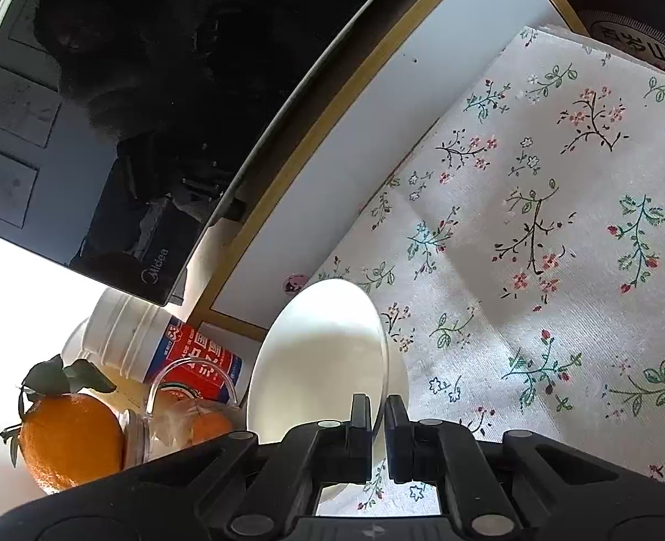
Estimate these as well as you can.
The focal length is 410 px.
the cloth at column 592, row 249 depth	177mm.
point column 405, row 458 or point column 586, row 357 in front	Point column 405, row 458.
far object point column 211, row 90 vs point column 437, row 151	Point column 437, row 151.
